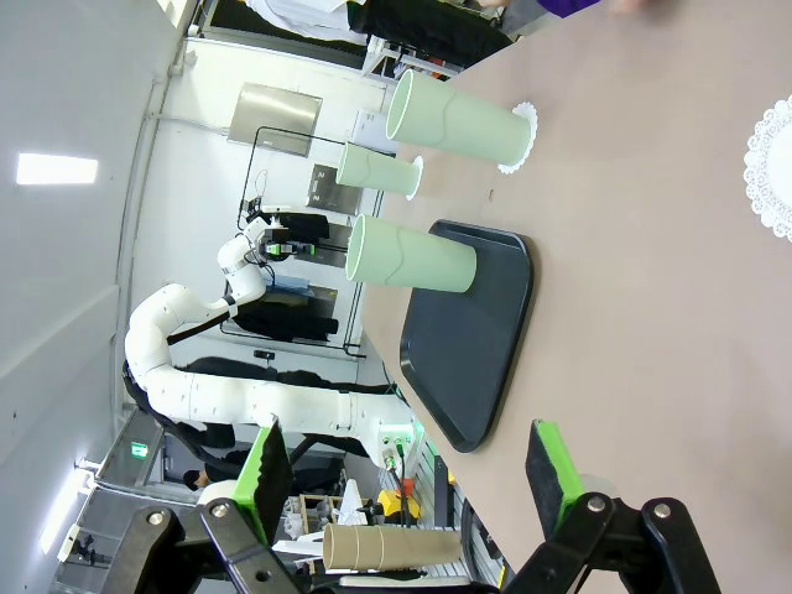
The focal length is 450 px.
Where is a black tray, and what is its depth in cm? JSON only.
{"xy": [460, 337], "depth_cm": 59.1}
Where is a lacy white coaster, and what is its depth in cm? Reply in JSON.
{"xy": [769, 157], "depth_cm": 20.1}
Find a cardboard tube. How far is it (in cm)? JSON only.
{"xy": [353, 547], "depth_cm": 69.4}
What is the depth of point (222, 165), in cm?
383.1
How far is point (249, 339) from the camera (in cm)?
421.4
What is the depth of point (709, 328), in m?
0.243
